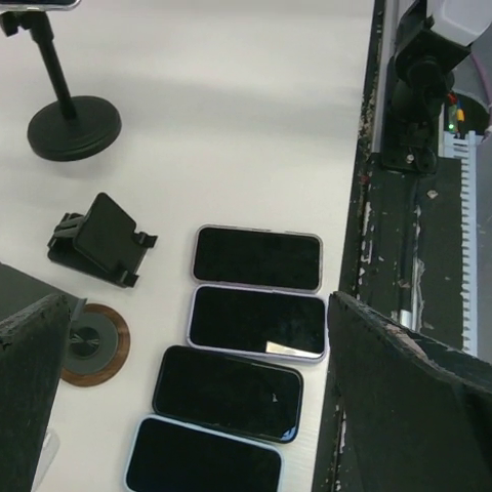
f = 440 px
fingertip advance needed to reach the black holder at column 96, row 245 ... 9in
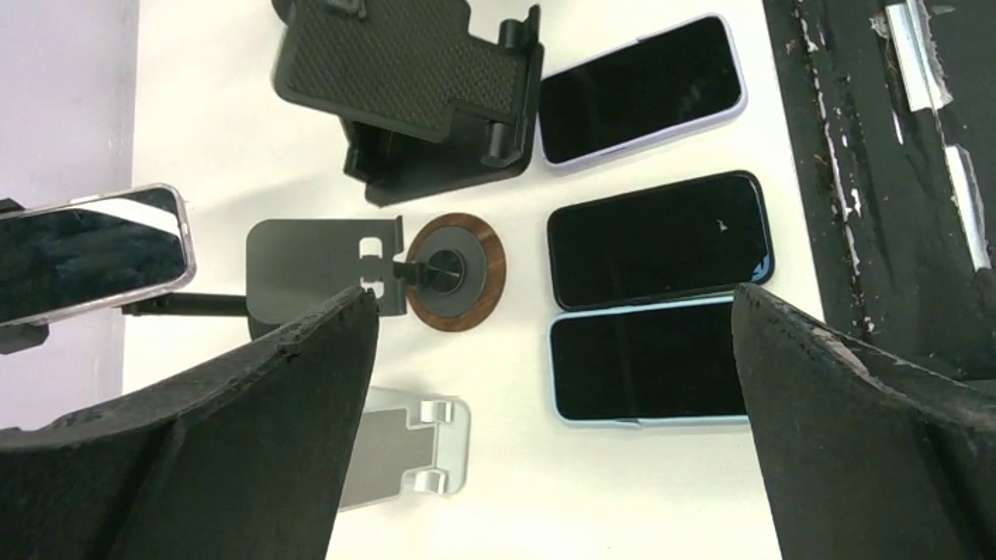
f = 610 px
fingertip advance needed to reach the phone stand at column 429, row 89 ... 5in
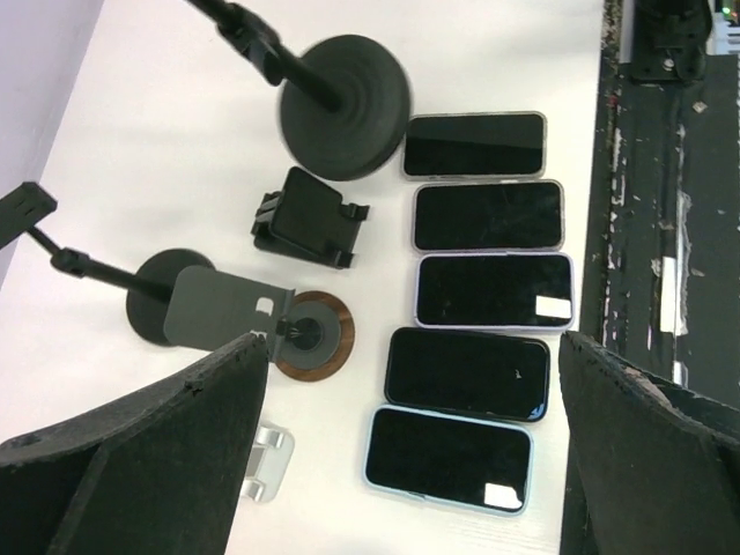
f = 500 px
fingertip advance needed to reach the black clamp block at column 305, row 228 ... 10in
